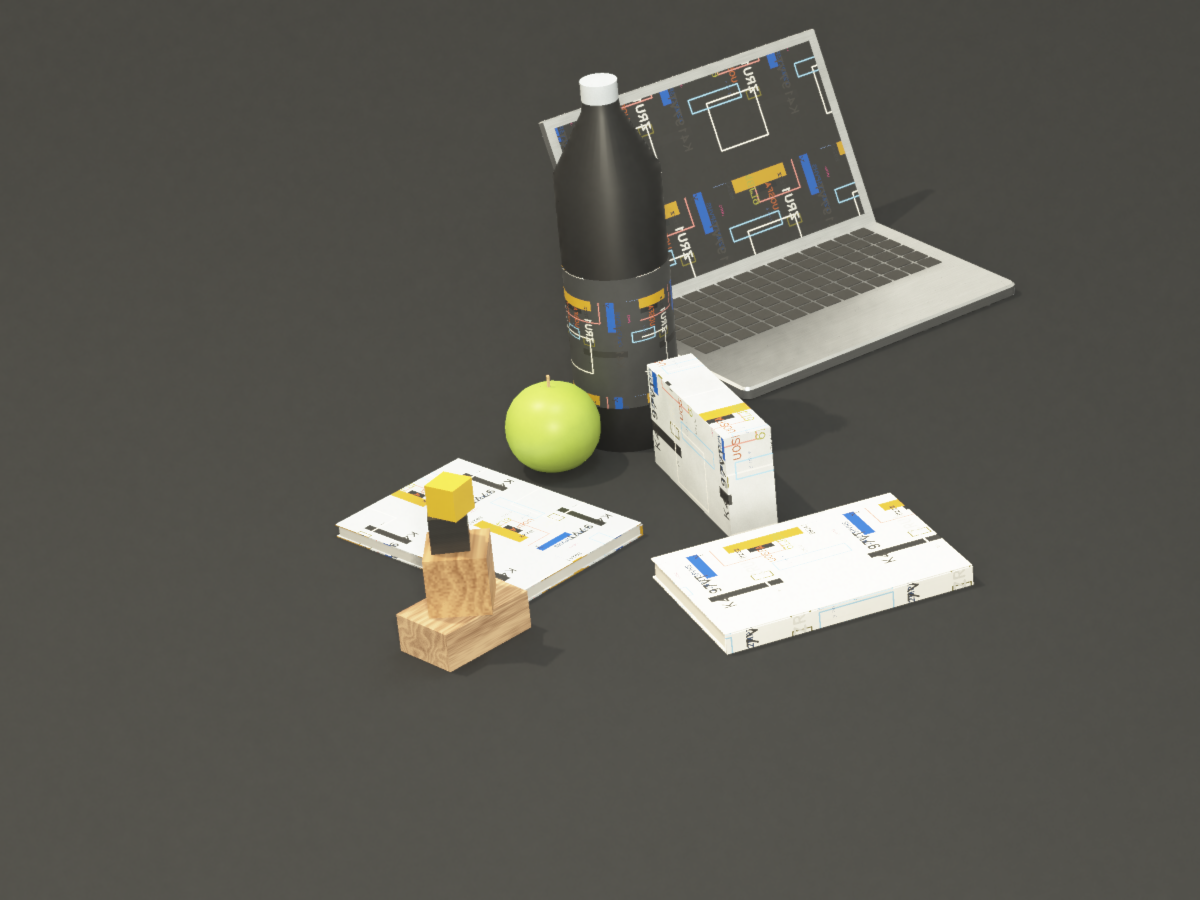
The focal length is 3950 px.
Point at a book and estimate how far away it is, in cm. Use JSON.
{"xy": [811, 572], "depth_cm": 300.2}
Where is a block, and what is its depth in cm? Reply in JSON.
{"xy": [449, 496], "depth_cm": 291.6}
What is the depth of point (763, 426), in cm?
306.8
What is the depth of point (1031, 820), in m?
2.69
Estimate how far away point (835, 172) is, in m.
3.59
